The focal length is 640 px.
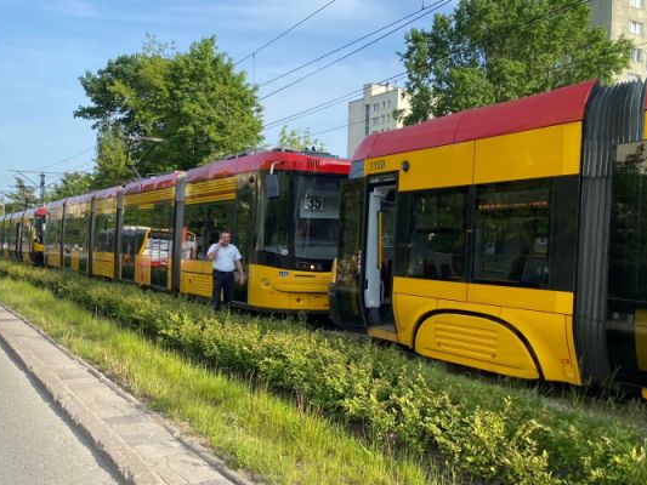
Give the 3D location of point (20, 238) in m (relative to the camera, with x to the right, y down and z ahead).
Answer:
(-19.08, -0.27, 42.29)

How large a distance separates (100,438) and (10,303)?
1199 centimetres

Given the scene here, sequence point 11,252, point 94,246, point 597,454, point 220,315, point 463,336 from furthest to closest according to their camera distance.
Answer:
point 11,252 → point 94,246 → point 220,315 → point 463,336 → point 597,454

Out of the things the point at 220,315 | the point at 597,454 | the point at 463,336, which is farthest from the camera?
the point at 220,315

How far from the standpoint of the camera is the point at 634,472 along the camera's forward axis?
3.13 m

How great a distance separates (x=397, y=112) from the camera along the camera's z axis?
29726 millimetres

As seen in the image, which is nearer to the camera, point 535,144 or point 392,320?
point 535,144

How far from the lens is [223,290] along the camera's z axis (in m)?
12.7

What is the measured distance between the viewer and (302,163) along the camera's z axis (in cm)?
1243

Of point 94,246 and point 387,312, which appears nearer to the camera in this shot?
point 387,312

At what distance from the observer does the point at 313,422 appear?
16.8 feet

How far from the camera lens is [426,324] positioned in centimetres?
775

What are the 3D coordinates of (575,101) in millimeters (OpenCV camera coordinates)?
(2468, -1384, 6121)

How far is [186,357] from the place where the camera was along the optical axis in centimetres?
864

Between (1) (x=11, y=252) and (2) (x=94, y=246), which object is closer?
(2) (x=94, y=246)

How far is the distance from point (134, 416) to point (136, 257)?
14006mm

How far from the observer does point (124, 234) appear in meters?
21.1

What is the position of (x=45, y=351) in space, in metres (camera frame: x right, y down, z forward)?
(-3.96, 1.55, 9.54)

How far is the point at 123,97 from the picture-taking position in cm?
4130

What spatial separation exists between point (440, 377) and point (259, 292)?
291 inches

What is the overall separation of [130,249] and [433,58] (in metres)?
15.4

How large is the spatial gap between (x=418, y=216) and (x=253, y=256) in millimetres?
5070

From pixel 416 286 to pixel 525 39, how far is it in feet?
68.5
